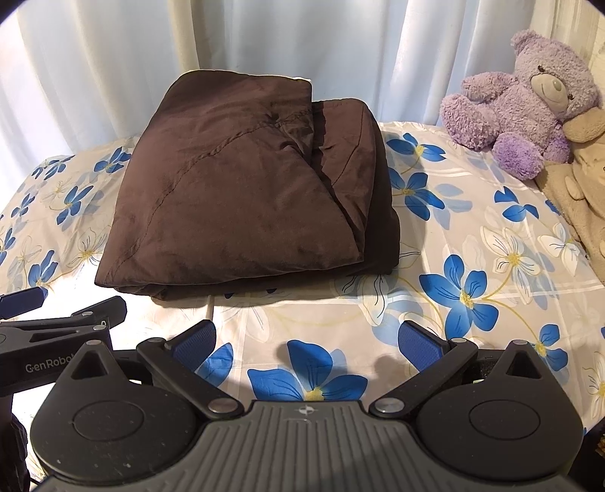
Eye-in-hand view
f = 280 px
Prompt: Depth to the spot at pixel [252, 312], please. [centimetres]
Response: 26.3 cm

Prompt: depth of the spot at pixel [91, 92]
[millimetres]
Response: 421 mm

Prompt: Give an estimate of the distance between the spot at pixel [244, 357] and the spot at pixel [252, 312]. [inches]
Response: 1.8 in

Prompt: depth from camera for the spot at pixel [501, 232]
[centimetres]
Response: 31.4 cm

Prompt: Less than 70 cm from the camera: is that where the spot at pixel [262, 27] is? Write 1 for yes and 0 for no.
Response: 1

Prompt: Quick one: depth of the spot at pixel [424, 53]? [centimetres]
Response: 39.9 cm

